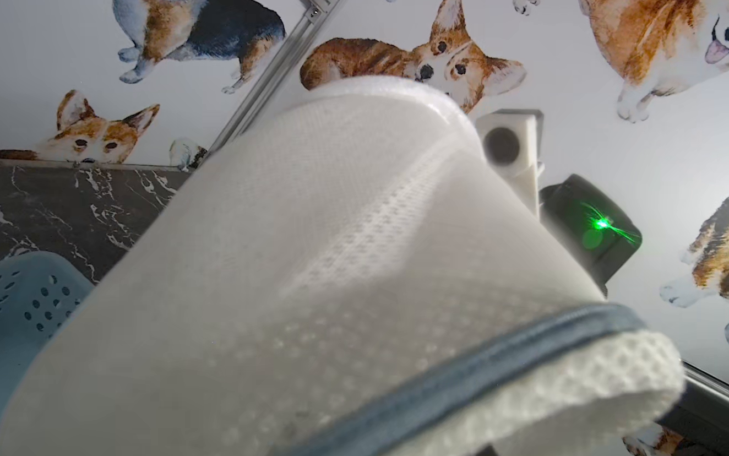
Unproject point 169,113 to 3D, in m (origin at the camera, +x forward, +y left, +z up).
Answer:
(0.667, 0.339, 0.188)

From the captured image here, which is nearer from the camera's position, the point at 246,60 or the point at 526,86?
the point at 526,86

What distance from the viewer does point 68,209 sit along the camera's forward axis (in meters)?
0.508

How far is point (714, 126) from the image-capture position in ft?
1.795

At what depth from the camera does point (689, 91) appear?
55.4 centimetres

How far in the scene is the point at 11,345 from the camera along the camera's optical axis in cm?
35.6

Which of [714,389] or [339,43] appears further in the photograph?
[339,43]

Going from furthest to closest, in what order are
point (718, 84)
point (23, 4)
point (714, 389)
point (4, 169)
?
point (718, 84) → point (4, 169) → point (23, 4) → point (714, 389)

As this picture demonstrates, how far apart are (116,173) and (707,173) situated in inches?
37.14

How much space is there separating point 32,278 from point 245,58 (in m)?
0.492

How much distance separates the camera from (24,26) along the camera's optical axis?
1.402 ft

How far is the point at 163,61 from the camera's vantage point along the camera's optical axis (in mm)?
583

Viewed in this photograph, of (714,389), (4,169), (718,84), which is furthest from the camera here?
(718,84)

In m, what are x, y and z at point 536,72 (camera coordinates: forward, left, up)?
(0.625, -0.301, 0.255)

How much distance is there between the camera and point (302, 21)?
0.728 m

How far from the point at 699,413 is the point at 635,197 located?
1.192 feet

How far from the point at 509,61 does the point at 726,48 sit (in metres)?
0.320

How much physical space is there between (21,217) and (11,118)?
0.427ft

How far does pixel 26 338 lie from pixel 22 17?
1.051ft

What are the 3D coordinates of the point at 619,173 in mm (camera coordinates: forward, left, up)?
(598, -432, 86)

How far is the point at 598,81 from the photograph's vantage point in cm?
59.5

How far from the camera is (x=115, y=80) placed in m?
0.551

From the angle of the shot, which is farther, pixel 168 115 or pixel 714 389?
pixel 168 115
